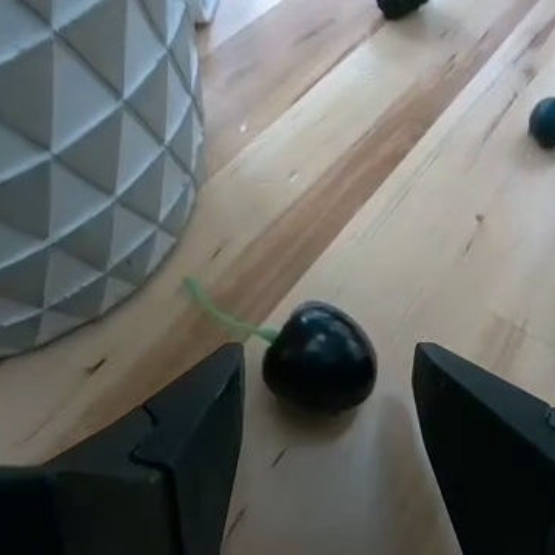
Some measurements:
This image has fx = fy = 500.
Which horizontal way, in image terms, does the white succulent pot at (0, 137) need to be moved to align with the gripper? right
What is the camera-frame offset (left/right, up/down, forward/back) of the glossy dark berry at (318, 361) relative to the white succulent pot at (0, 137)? 51 millimeters right, 39 millimeters down and 28 millimeters forward
